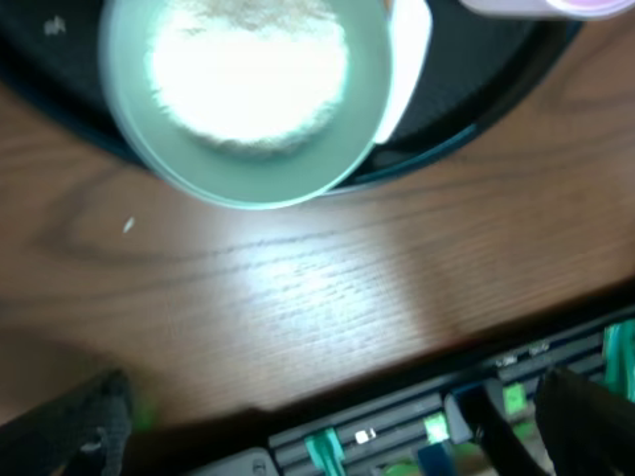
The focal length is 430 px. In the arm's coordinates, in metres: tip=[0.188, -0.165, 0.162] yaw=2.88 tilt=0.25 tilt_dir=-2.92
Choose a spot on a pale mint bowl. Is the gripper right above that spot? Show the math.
Pale mint bowl: pixel (275, 183)
Where the gripper would land: (272, 199)
Offset right in the image: about 0.001 m
Offset up in the image: about 0.017 m
Image right, in the arm's axes = (cos(yaw), sin(yaw)) = (cos(2.88), sin(2.88)) = (-0.966, 0.259)
Image up, in the arm's axes = (-sin(yaw), cos(yaw)) = (-0.259, -0.966)
Move = offset right * image right + offset up * image up = 0.001 * (-0.966, 0.259) + 0.017 * (-0.259, -0.966) = (-0.005, -0.016) m
Target = tip + move = (0.188, -0.165) + (-0.005, -0.016) = (0.183, -0.181) m
Length of the move = sqrt((-0.005)^2 + (-0.016)^2) = 0.017 m
Lined up (within 0.02 m)? 0.017 < 0.02, so yes
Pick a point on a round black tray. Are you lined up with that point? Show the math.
Round black tray: pixel (32, 39)
Where the gripper would land: (272, 199)
Offset right in the image: about -0.110 m
Offset up in the image: about 0.085 m
Image right, in the arm's axes = (cos(yaw), sin(yaw)) = (cos(2.88), sin(2.88)) = (-0.966, 0.259)
Image up, in the arm's axes = (-sin(yaw), cos(yaw)) = (-0.259, -0.966)
Move = offset right * image right + offset up * image up = -0.110 * (-0.966, 0.259) + 0.085 * (-0.259, -0.966) = (0.084, -0.111) m
Target = tip + move = (0.188, -0.165) + (0.084, -0.111) = (0.272, -0.276) m
Length of the move = sqrt(0.084^2 + (-0.111)^2) = 0.139 m
Lined up (within 0.02 m)? 0.139 >= 0.02, so no
